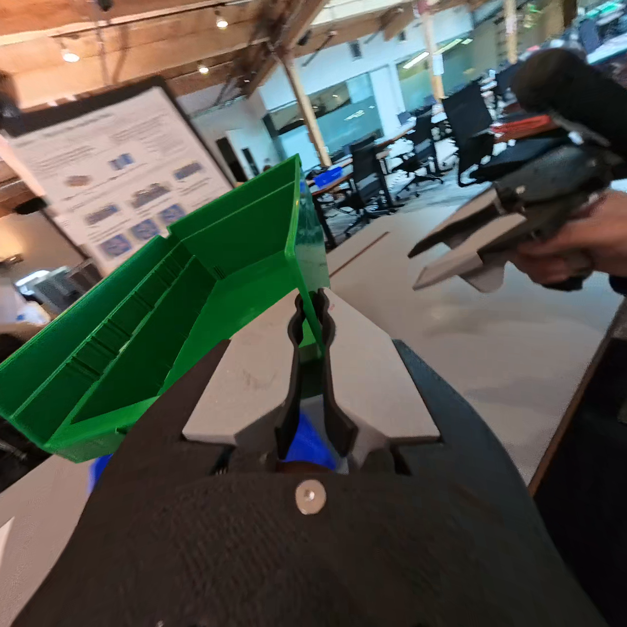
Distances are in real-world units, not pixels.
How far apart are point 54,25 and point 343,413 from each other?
187.93 inches

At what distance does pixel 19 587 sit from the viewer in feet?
1.220

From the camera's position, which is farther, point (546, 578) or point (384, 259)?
point (384, 259)

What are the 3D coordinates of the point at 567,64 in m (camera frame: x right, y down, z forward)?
(0.154, -0.151, 0.160)

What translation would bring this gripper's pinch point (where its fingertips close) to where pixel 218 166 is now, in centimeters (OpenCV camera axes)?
(-19.8, -29.3, 39.8)

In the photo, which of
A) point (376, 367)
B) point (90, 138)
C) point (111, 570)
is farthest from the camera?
point (90, 138)

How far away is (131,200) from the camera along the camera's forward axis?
49.5cm

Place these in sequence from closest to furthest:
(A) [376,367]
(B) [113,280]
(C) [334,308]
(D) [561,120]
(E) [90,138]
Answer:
1. (A) [376,367]
2. (C) [334,308]
3. (D) [561,120]
4. (B) [113,280]
5. (E) [90,138]

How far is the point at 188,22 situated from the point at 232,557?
6224mm

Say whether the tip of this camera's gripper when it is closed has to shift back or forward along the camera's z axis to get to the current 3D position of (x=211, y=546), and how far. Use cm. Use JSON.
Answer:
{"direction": "back", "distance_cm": 10.9}

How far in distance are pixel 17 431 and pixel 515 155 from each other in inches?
148.28

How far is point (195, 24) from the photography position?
409.8 centimetres

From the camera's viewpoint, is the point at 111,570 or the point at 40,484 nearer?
the point at 111,570

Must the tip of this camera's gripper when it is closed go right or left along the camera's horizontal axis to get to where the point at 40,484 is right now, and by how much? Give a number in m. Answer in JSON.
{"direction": "left", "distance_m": 0.578}

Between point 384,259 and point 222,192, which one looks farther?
point 384,259

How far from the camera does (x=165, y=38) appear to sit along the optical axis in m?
4.063

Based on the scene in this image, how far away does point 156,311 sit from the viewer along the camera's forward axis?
27.2 cm

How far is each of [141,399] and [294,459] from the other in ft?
0.591

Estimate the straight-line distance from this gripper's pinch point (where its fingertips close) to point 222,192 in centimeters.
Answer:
50.3

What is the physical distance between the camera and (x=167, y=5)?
3139 mm

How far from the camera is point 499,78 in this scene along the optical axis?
2202mm

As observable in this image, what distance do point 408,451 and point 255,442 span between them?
37 millimetres

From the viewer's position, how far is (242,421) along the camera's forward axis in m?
0.067

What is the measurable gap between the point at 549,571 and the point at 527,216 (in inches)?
9.42

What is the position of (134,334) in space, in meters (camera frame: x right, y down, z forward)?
(-0.165, 0.019, 0.242)

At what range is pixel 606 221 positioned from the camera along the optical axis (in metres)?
0.201

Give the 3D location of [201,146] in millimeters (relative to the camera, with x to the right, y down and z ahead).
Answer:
(-229, -343, 541)
